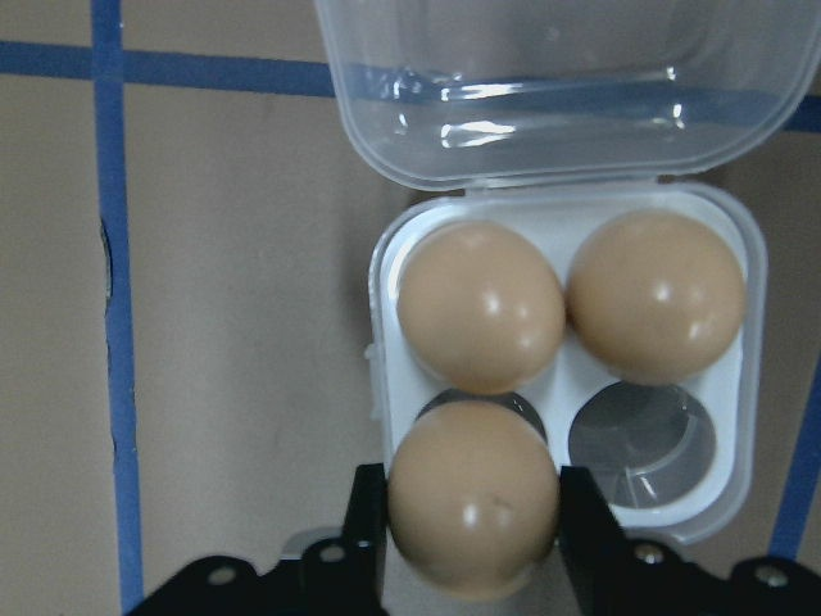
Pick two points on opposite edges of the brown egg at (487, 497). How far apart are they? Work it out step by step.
Physical size ≈ 3.9 cm
Endpoints: (387, 482), (557, 509)
Apparent size = √((557 − 387)² + (509 − 482)²) = 172 px
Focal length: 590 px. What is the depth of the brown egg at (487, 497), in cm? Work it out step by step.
Depth = focal length × physical size ÷ apparent size = 590 × 3.9 ÷ 172 = 13.4 cm
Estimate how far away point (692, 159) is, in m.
0.175
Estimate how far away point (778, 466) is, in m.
0.197
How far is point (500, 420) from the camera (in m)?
0.142
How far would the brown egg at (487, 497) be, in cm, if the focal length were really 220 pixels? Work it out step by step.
Depth = focal length × physical size ÷ apparent size = 220 × 3.9 ÷ 172 = 5.0 cm
